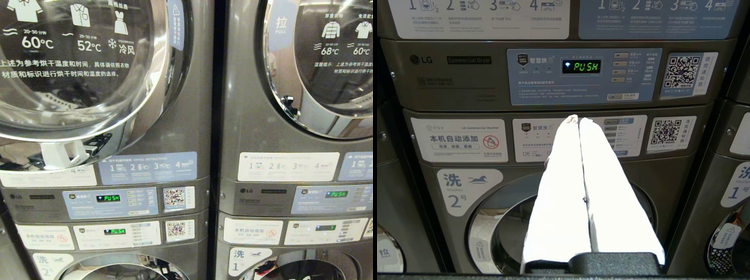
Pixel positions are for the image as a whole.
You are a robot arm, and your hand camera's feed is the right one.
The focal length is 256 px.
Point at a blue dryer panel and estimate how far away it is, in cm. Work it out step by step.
Pixel: (579, 75)
Edge pixels: (508, 76), (656, 76)
Apparent size = 656 - 508 = 148 px
True size ≈ 28.0 cm
Depth = focal length × true size / apparent size = 256 × 28.0 / 148 = 48.4 cm
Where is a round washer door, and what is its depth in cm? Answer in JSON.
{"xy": [508, 229], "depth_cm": 69.3}
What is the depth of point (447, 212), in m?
0.635
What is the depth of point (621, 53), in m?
0.457
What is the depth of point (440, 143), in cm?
53.1
